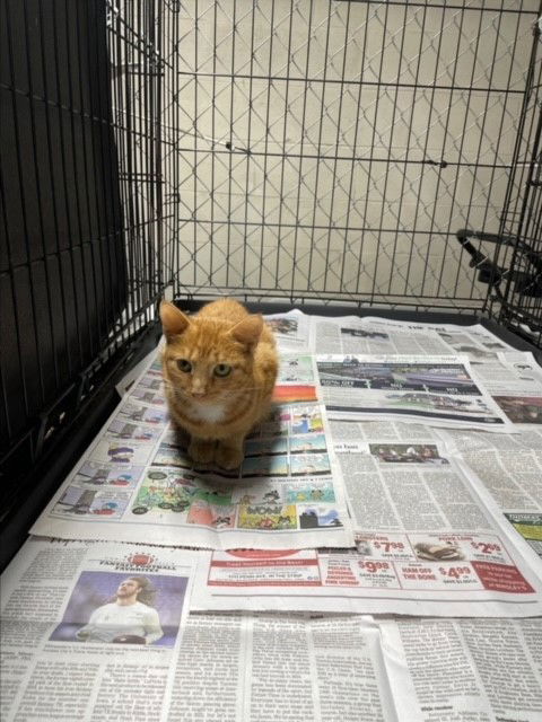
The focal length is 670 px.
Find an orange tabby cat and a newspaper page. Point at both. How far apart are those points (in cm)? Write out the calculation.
Orange tabby cat: at (217, 377), depth: about 69.9 cm
Newspaper page: at (203, 495), depth: about 68.0 cm
Gap in the image plane: about 12.0 cm
Depth gap = 69.9 - 68.0 = 1.9 cm
Straight-line distance = sqrt(gap in the image plane^2 + depth gap^2) = sqrt(12.0^2 + 1.9^2) = 12.1 cm
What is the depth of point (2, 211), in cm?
58.9
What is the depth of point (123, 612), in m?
0.542
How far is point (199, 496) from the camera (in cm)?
67.7
